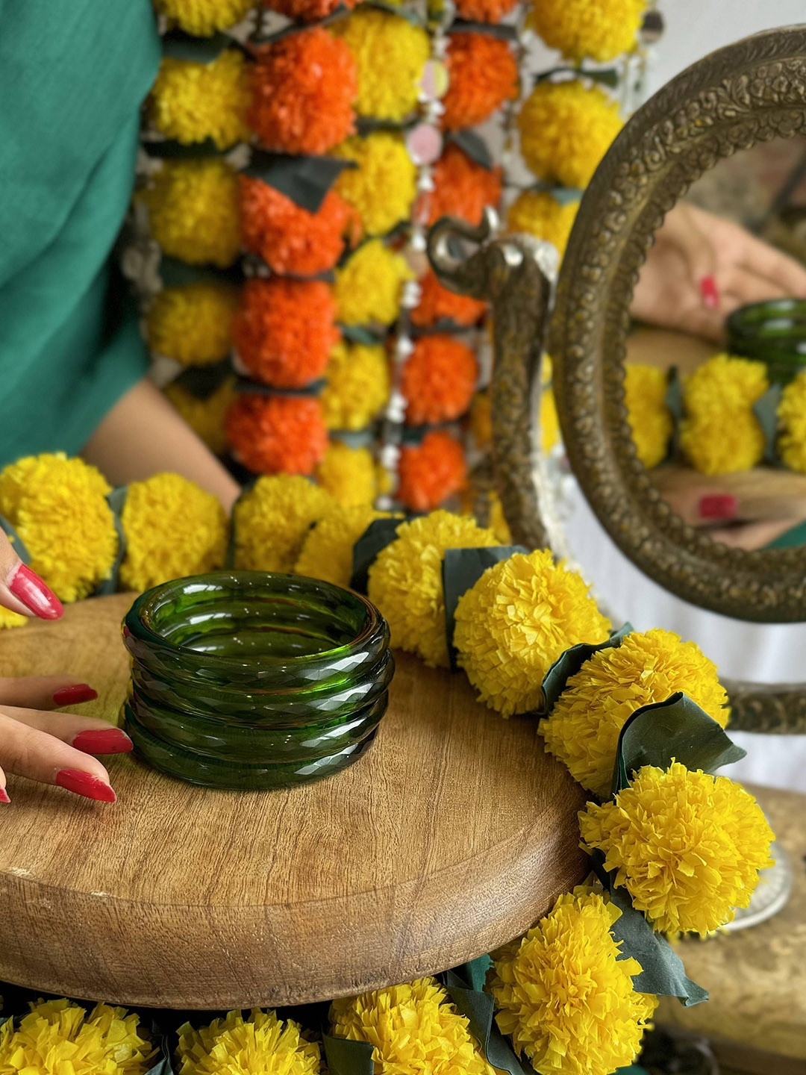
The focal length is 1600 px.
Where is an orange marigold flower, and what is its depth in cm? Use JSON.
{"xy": [303, 92], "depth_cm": 62.3}
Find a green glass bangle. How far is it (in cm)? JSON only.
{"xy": [254, 678], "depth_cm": 41.9}
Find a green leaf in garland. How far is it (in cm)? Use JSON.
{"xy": [672, 740], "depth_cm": 43.2}
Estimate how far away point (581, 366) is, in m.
0.603
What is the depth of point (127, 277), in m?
0.697
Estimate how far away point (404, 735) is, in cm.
46.2
